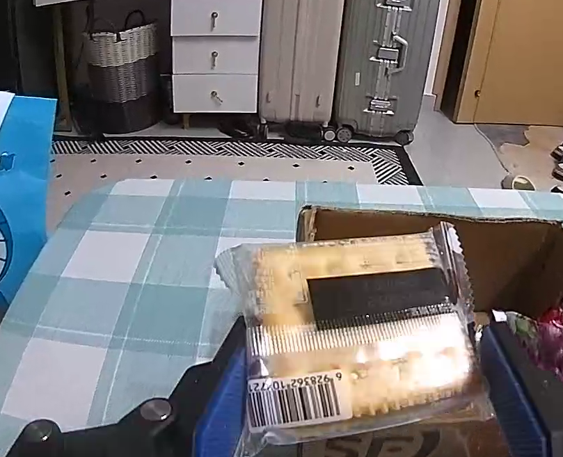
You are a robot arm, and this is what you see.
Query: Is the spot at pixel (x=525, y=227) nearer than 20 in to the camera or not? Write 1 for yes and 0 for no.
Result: 1
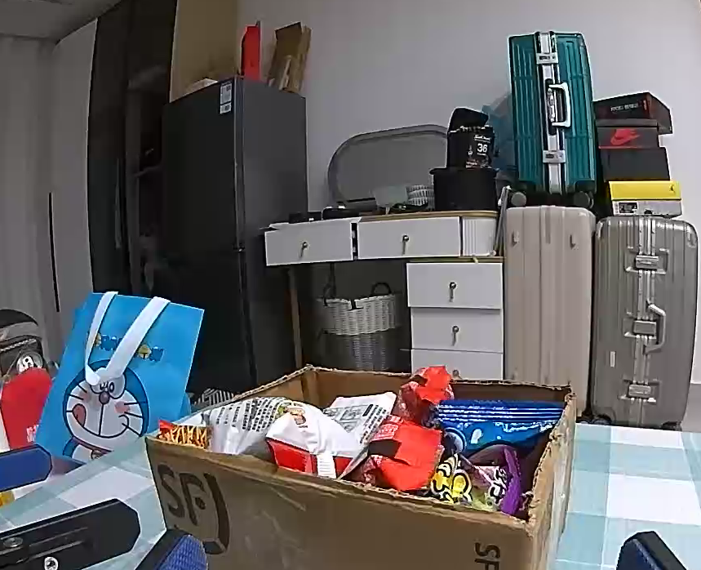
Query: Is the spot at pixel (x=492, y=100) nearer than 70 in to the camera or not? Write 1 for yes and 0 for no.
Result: 0
